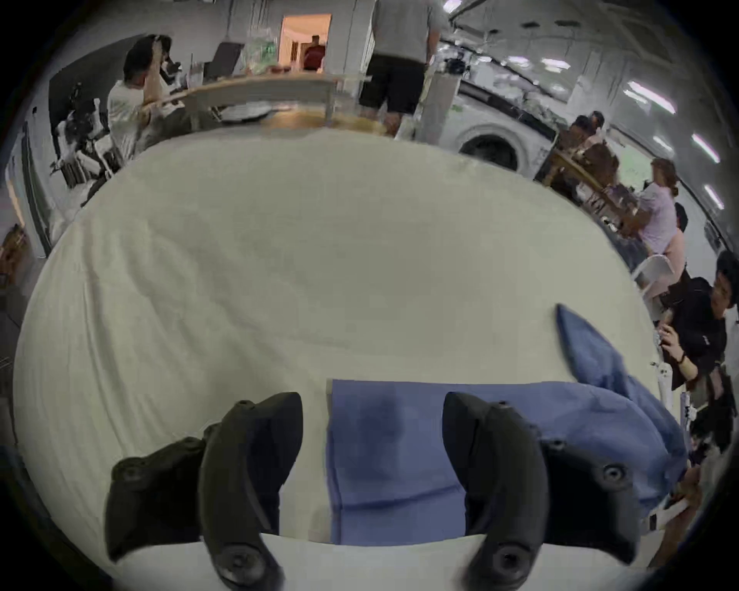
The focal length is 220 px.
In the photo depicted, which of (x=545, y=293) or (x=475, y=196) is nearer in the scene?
(x=545, y=293)

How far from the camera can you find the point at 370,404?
145mm

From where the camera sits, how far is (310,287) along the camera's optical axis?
0.193m

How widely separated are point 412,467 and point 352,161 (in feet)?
1.510

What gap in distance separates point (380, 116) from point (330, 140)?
1266 mm

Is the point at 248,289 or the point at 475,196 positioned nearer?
the point at 248,289

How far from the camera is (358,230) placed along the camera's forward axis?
0.250 m

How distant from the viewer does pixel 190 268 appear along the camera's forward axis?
0.179 meters

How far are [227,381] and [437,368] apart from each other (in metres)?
0.166

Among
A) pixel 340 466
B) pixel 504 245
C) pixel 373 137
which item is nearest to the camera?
pixel 340 466

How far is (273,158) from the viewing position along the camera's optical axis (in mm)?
343

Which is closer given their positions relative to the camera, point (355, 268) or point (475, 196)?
point (355, 268)

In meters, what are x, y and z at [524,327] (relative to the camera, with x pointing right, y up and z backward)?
(0.178, -0.036, -0.211)

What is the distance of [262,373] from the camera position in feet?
0.473

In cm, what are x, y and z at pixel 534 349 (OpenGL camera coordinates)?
(18.3, -6.0, -19.6)

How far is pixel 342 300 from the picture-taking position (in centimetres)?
19.2

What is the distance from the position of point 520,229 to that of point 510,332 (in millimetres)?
259

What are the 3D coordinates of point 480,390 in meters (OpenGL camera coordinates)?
(0.095, -0.081, -0.162)

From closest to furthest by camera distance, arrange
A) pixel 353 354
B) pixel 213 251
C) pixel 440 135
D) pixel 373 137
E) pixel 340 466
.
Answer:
pixel 340 466 → pixel 353 354 → pixel 213 251 → pixel 373 137 → pixel 440 135

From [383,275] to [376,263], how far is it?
0.67 inches

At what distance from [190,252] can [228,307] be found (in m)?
0.099

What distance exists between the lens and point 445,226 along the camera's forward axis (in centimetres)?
28.9

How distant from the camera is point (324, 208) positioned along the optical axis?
265 mm
